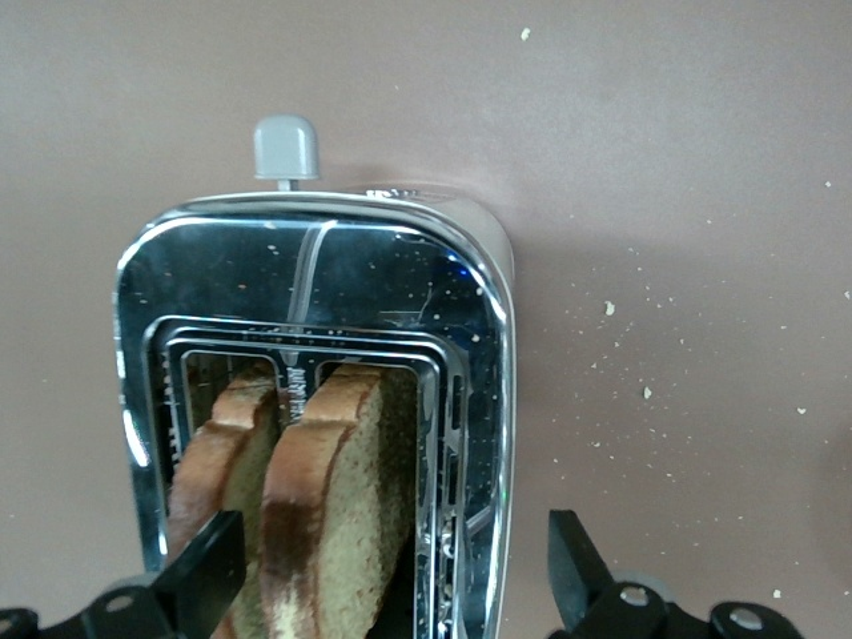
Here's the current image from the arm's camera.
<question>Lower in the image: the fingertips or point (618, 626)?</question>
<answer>point (618, 626)</answer>
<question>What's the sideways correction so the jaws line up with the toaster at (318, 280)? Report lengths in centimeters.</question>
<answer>left 2.7 cm</answer>
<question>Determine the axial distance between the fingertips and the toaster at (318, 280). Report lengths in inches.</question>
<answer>about 0.6 in</answer>
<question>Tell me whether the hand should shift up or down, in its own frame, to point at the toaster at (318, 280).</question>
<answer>up</answer>
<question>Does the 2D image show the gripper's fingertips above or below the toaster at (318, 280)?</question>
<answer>below</answer>
